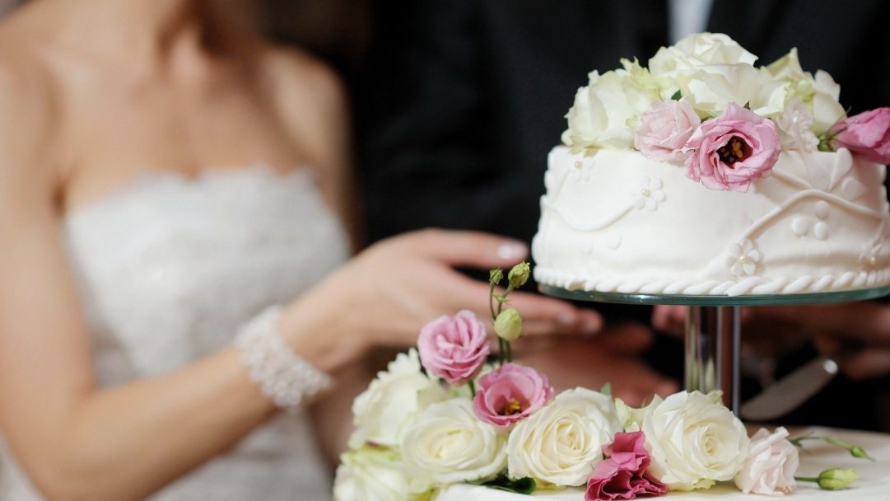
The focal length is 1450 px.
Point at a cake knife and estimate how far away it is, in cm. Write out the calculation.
Location: (790, 390)
Edges: (743, 418), (836, 363)
Apparent size = √((836 − 743)² + (418 − 363)²) = 108 px
Physical size ≈ 7.3 cm
Distance from the camera = focal length × physical size / apparent size = 1450 × 7.3 / 108 = 98.0 cm
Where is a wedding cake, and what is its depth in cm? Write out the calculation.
Location: (716, 182)
Edges: (547, 182), (883, 179)
Apparent size = √((883 − 547)² + (182 − 179)²) = 336 px
Physical size ≈ 19.3 cm
Distance from the camera = focal length × physical size / apparent size = 1450 × 19.3 / 336 = 83.3 cm
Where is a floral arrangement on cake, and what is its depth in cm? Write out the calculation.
Location: (534, 433)
Edges: (356, 426), (863, 453)
Apparent size = √((863 − 356)² + (453 − 426)²) = 508 px
Physical size ≈ 28.8 cm
Distance from the camera = focal length × physical size / apparent size = 1450 × 28.8 / 508 = 82.2 cm
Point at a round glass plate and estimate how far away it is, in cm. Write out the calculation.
Location: (719, 299)
Edges: (538, 290), (888, 293)
Apparent size = √((888 − 538)² + (293 − 290)²) = 350 px
Physical size ≈ 20.1 cm
Distance from the camera = focal length × physical size / apparent size = 1450 × 20.1 / 350 = 83.3 cm
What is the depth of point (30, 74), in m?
1.271
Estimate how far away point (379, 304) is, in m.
1.181
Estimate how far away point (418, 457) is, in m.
0.832
